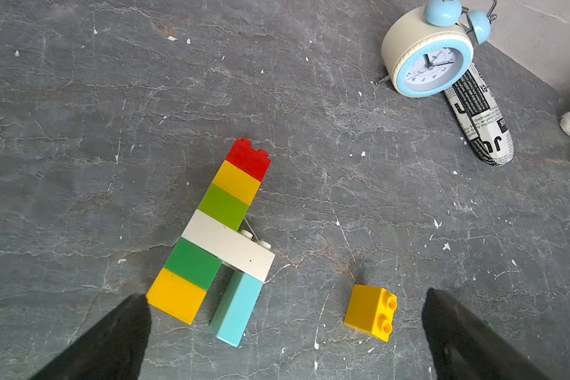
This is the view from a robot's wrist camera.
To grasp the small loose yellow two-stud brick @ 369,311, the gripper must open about 3.8 cm.
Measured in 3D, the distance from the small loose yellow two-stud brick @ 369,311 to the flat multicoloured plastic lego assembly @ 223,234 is 12.8 cm.
